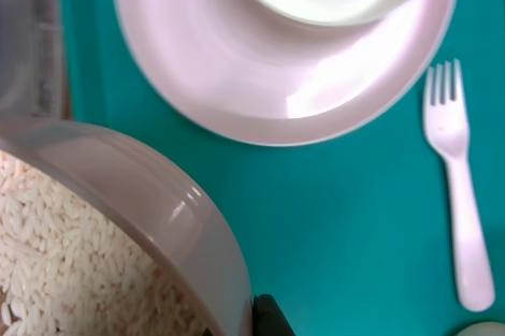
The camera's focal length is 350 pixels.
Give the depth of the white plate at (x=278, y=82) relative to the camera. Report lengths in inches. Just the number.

8.3

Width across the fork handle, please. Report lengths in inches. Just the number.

0.7

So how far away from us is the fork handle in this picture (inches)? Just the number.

8.7

